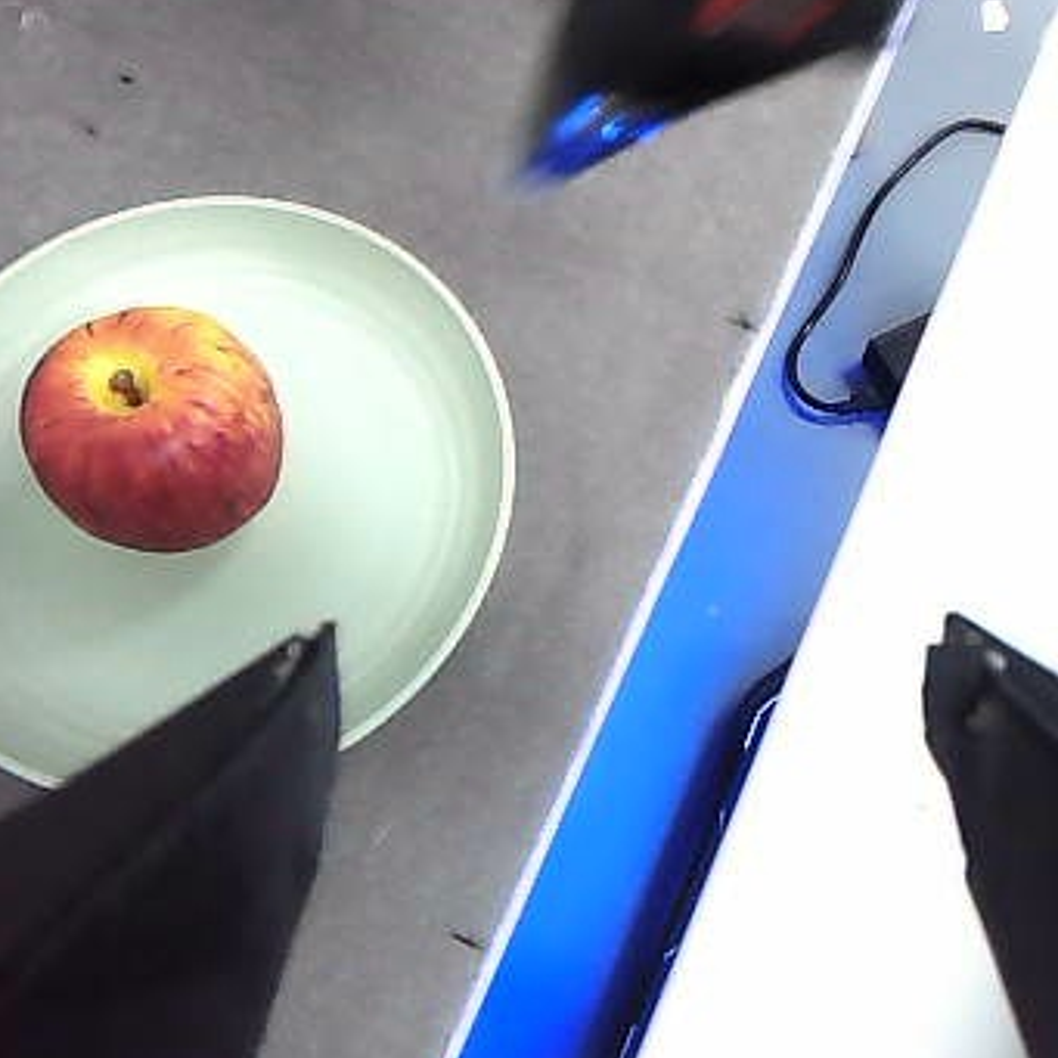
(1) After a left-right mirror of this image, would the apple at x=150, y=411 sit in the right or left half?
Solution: right
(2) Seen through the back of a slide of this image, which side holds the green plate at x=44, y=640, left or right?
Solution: right
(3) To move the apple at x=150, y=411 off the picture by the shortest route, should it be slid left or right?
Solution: left
